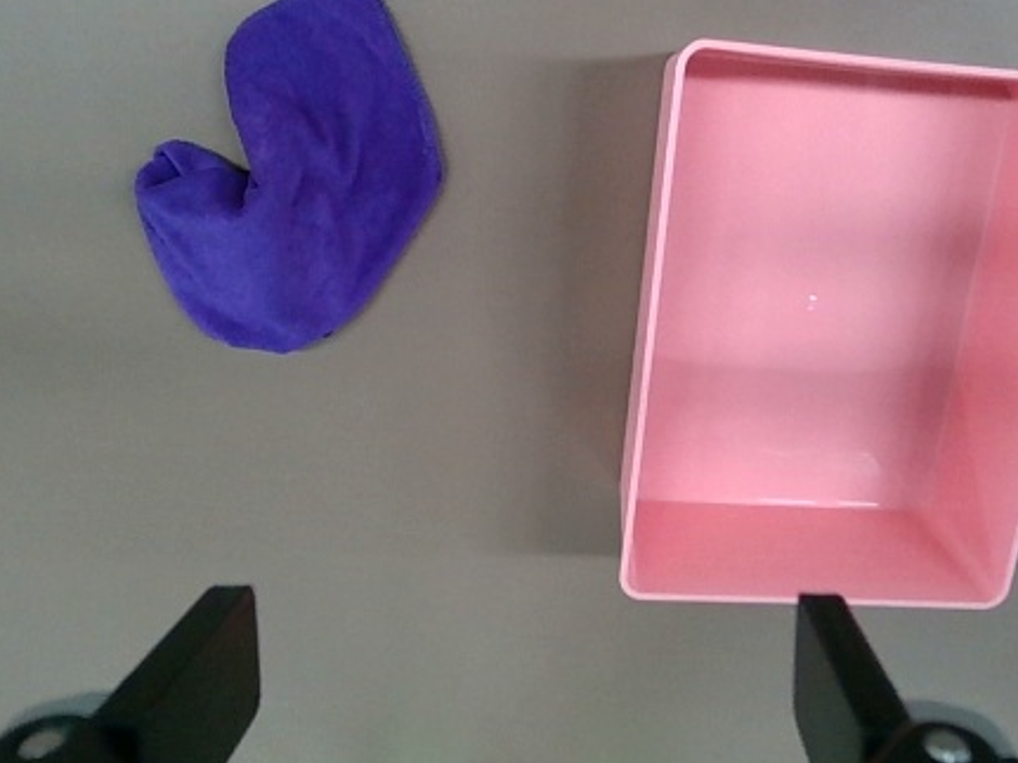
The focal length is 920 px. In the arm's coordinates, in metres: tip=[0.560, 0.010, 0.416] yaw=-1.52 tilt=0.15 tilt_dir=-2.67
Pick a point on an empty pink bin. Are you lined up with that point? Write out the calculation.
Empty pink bin: pixel (650, 322)
Going straight down, the gripper lands at: (529, 205)
Error right in the picture ≈ 0.063 m
Error up in the picture ≈ -0.049 m
Picture right, in the arm's axes = (cos(yaw), sin(yaw)) = (cos(-1.52), sin(-1.52)) = (0.051, -0.999)
Picture up, in the arm's axes = (-sin(yaw), cos(yaw)) = (0.999, 0.051)
Move = error right · picture right + error up · picture up = 0.063 · (0.051, -0.999) + (-0.049) · (0.999, 0.051) = (-0.046, -0.065) m
Goal = tip + move = (0.560, 0.010) + (-0.046, -0.065) = (0.514, -0.055) m
Length of the move = √((-0.046)² + (-0.065)²) = 0.080 m
Lined up (within 0.02 m)? 0.080 ≥ 0.02, so no
